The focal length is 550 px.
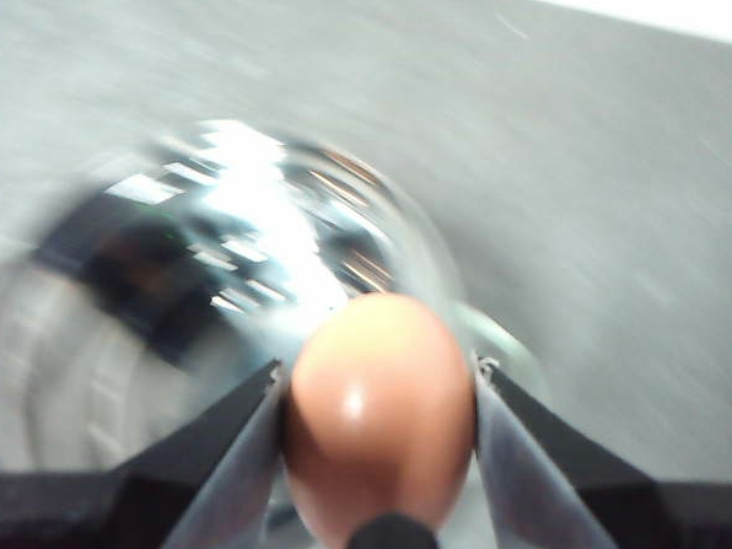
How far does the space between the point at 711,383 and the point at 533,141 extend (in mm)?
228

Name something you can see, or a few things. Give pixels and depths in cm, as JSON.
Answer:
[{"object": "egg", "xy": [378, 403], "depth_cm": 10.4}]

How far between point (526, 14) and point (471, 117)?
0.476ft

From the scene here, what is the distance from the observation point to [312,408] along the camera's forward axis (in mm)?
110

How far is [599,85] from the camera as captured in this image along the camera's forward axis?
0.479m

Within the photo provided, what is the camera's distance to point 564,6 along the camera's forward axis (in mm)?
535

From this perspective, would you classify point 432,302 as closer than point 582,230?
Yes

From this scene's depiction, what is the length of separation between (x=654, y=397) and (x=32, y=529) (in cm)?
36.6

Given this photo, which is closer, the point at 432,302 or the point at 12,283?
the point at 432,302

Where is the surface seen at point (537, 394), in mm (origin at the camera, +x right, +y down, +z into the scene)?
(112, 79, 359)

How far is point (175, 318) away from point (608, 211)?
0.319m

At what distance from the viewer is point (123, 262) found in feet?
1.022

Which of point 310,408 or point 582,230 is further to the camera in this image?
point 582,230

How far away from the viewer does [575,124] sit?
0.462 meters

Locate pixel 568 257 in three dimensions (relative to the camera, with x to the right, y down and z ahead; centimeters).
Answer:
(14.9, -1.3, 40.3)

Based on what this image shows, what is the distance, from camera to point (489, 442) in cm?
11.2

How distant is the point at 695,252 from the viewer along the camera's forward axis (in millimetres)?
390

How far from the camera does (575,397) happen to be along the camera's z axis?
1.162ft
